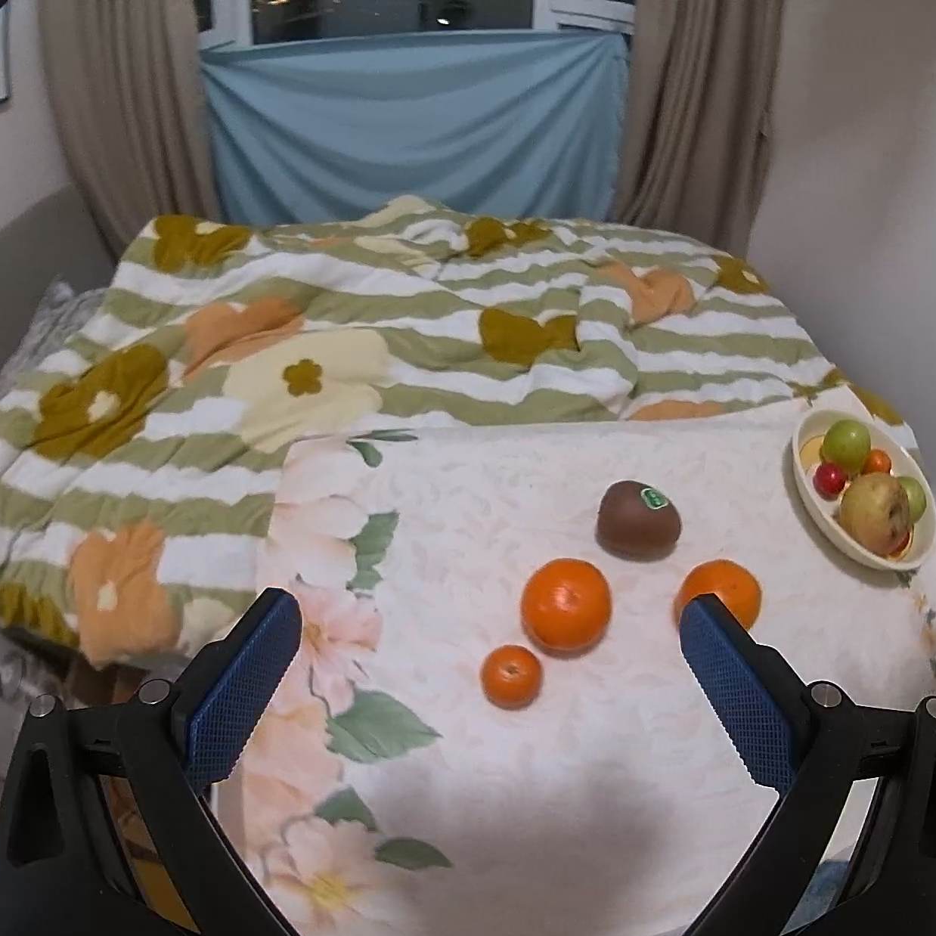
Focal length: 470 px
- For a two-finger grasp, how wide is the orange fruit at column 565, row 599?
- roughly 56 mm
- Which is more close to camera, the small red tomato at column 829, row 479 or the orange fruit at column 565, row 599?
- the orange fruit
